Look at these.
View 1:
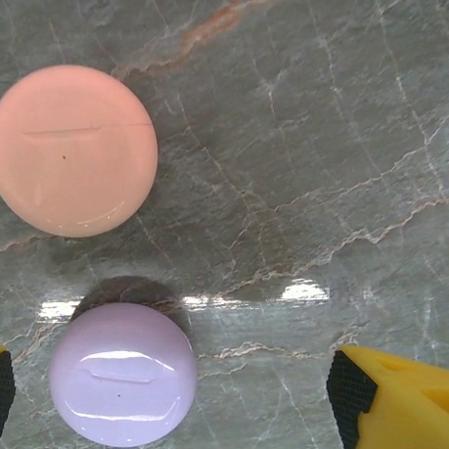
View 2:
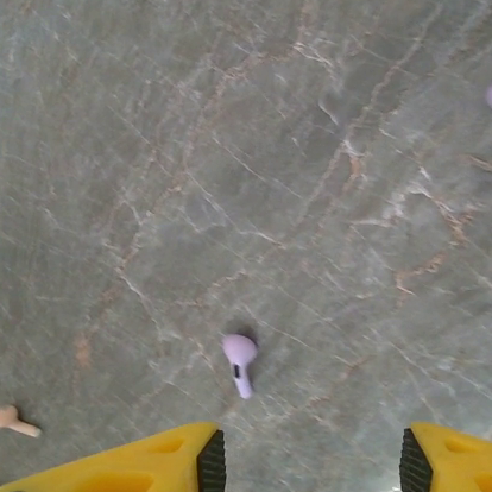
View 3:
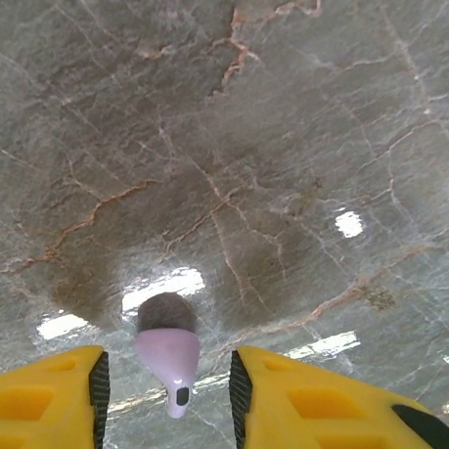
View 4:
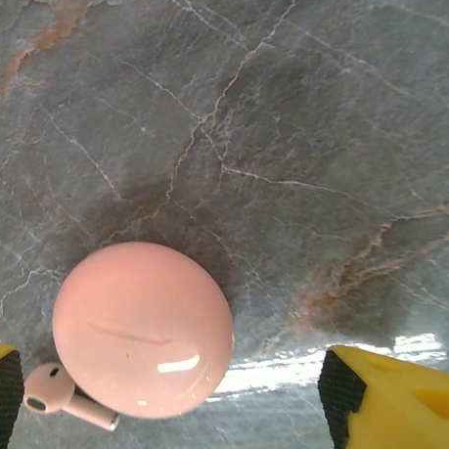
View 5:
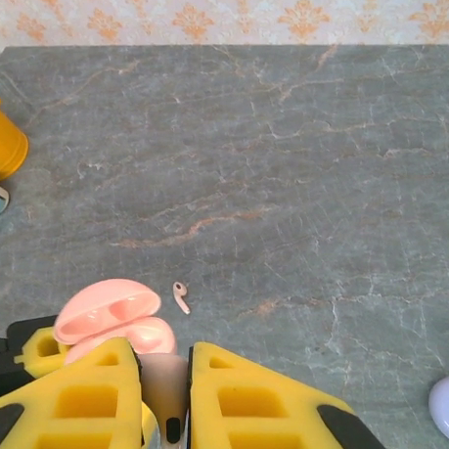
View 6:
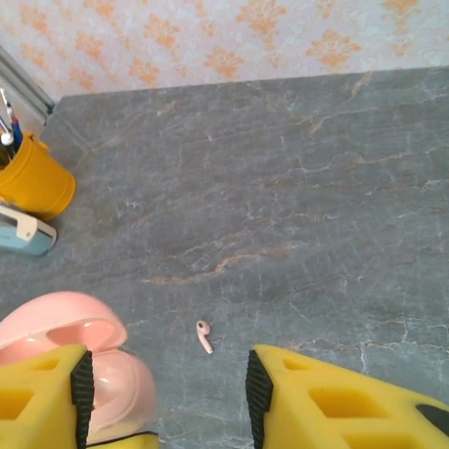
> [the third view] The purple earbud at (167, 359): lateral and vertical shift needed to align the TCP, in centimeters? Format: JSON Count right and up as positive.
{"right_cm": -0.1, "up_cm": 0.1}
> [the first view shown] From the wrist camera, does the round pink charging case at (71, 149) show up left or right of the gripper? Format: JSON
{"answer": "left"}
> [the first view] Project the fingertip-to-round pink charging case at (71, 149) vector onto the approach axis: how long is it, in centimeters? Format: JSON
{"answer_cm": 3.3}
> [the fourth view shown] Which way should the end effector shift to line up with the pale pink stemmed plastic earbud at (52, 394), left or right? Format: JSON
{"answer": "left"}
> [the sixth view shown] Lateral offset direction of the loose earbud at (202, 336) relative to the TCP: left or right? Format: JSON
{"answer": "right"}
